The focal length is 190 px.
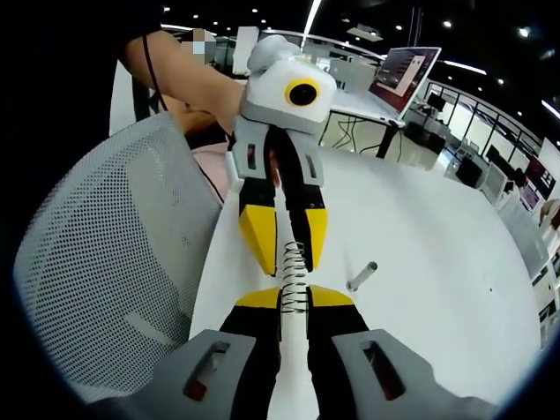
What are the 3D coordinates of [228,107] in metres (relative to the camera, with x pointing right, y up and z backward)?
(-0.063, 0.123, -0.195)

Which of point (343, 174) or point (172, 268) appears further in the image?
point (343, 174)

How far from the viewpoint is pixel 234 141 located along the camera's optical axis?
14.3 centimetres

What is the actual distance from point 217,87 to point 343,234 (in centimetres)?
28.1

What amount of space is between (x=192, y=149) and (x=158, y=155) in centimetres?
69.2

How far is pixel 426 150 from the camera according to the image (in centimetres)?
353.7

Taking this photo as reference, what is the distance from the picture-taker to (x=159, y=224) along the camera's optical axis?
0.181 metres

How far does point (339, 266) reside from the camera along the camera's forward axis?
23.8cm

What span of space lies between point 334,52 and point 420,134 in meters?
3.174

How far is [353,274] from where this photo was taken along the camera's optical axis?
230mm

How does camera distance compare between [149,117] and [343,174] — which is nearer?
[149,117]

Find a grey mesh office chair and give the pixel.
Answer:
[105, 264]

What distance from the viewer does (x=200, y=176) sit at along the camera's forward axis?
0.845ft

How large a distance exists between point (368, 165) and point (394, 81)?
0.288m

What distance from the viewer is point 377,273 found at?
0.233m

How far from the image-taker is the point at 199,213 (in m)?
0.250

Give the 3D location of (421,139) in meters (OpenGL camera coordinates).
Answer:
(3.679, 1.839, -3.611)

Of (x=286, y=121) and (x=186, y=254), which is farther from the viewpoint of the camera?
(x=186, y=254)
